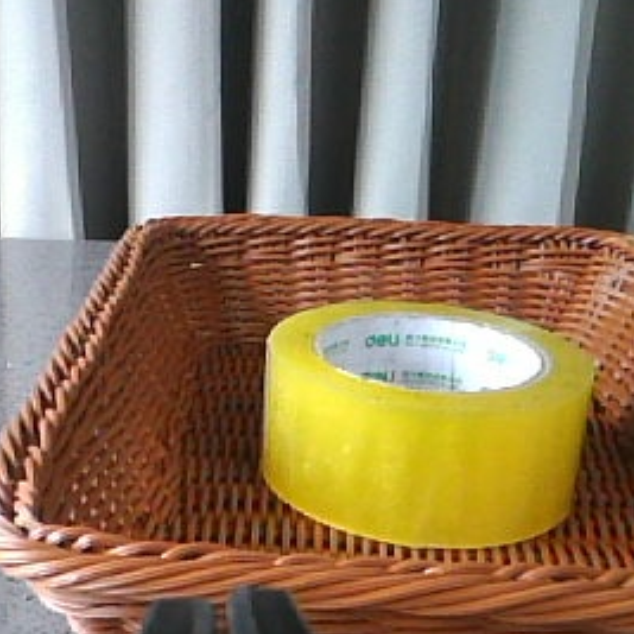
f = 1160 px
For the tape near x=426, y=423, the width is 0.11 m.
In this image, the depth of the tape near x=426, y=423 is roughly 0.36 m.
